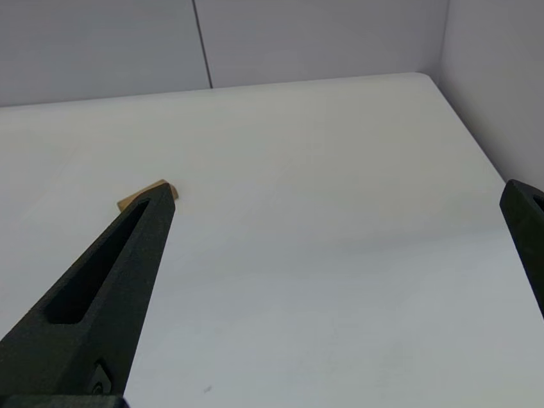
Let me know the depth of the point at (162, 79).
70.5cm
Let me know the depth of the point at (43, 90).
72.4cm
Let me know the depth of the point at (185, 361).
30.0cm
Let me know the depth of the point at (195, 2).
62.9cm
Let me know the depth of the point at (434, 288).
32.4cm
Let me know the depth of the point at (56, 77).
70.9cm
